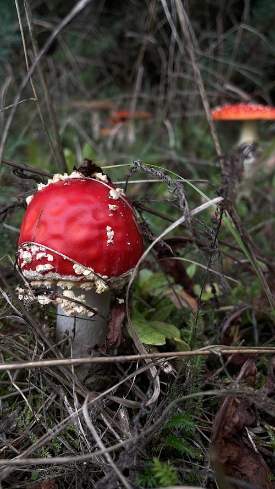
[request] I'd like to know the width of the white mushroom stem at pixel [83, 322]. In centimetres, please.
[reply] Around 3.2cm across.
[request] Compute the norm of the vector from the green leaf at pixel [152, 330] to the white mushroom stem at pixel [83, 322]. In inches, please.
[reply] Best guess: 1.7in.
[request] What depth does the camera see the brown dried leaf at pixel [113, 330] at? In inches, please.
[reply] It's 12.1in away.
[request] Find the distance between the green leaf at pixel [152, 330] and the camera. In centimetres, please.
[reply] The depth is 31.5cm.
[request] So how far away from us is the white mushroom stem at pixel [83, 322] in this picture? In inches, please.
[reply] About 12.9in.
